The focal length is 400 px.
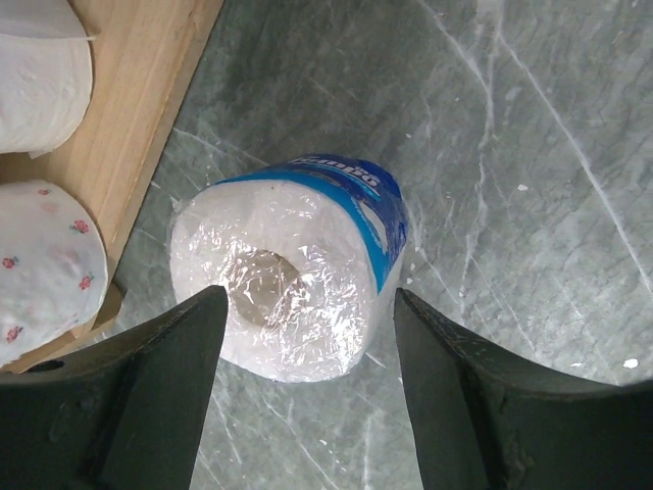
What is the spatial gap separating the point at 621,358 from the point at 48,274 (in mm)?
354

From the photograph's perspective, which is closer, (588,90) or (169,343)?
(169,343)

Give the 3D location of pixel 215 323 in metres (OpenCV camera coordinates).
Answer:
(-0.037, 0.026, 0.136)

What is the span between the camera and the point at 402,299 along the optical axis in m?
0.13

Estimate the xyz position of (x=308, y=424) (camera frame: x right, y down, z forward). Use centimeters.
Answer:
(-1.5, 15.4, 34.8)

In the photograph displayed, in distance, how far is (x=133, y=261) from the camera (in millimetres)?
358

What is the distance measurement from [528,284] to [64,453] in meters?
0.26

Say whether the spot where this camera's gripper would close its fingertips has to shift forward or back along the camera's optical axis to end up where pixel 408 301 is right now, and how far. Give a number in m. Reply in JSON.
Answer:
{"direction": "back", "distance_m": 0.027}

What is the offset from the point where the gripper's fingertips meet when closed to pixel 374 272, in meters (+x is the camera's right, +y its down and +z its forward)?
(0.020, -0.009, 0.019)

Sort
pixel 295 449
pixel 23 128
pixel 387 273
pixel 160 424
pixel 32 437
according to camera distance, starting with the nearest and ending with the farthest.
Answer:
pixel 32 437, pixel 160 424, pixel 387 273, pixel 23 128, pixel 295 449

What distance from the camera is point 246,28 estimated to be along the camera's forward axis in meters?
0.26

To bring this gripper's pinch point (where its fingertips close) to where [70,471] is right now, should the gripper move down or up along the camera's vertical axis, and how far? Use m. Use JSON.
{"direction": "down", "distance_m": 0.017}

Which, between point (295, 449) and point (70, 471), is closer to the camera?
point (70, 471)

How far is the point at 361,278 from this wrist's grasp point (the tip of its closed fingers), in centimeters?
2.1

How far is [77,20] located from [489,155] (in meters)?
0.25

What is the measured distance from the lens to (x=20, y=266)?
0.22 m

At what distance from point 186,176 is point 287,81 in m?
0.11

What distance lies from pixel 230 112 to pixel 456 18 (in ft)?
0.52

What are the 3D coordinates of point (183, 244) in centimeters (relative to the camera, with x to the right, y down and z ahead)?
(-6.7, -0.2, 18.8)

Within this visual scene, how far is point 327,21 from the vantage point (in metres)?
0.25

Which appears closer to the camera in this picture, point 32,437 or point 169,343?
point 32,437

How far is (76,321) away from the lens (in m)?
0.27

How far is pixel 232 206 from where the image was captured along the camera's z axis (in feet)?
0.56

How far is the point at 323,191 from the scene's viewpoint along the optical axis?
16.4 centimetres

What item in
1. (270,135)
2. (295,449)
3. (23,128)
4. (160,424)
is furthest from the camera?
(295,449)

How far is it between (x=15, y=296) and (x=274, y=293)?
0.504ft

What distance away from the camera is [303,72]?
0.26 m
